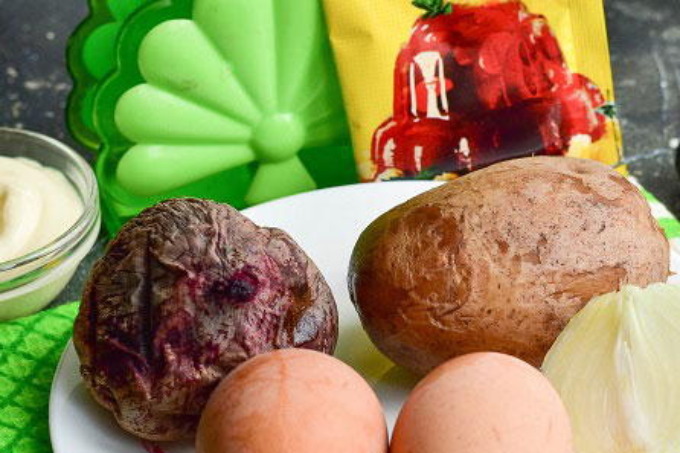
[request] Work out how far the peeled onion half at (641, 374) is from the camera's viewpoint. Roughly is fine. Write numbers in words.
[reply] forty-six centimetres
[request] Identify whichever of the boiled potato at (502, 258) and pixel (424, 73) lies farther from the camera.
[reply] pixel (424, 73)
[request] how far away is the boiled beetroot at (192, 311) from the camera in this shot
Roughly is fine. Write numbers in words.
[reply] forty-five centimetres
